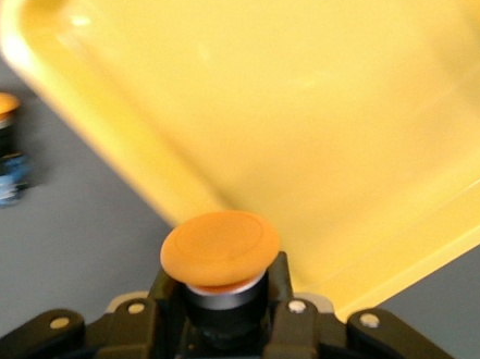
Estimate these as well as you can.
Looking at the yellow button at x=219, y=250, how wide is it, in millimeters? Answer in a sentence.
The real-world width of the yellow button at x=219, y=250 is close to 37 millimeters.

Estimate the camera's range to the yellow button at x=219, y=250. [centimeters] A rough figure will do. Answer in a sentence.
The z-distance from the camera to the yellow button at x=219, y=250 is 13 centimeters.

